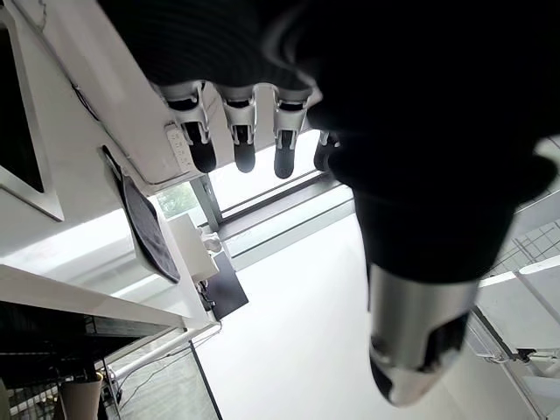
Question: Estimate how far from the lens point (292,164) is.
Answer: Estimated at 7.2 in.

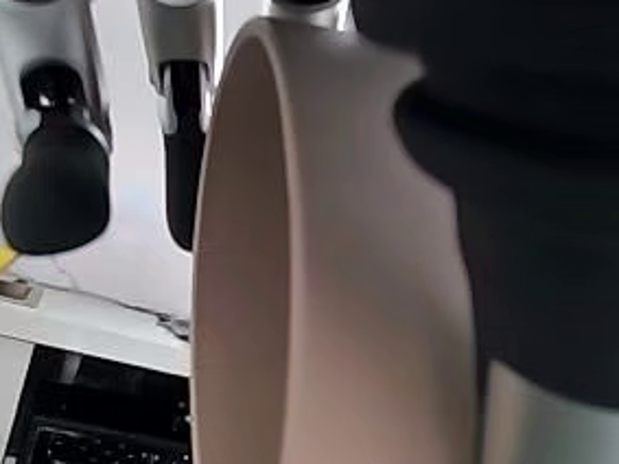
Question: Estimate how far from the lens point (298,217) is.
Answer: Estimated at 3.3 in.

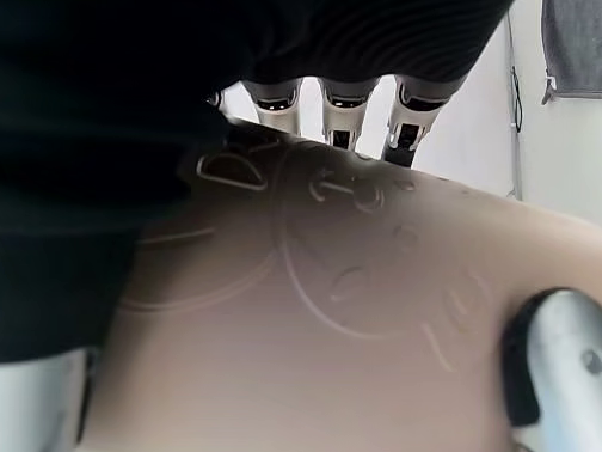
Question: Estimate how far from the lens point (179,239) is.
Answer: Estimated at 3.0 in.

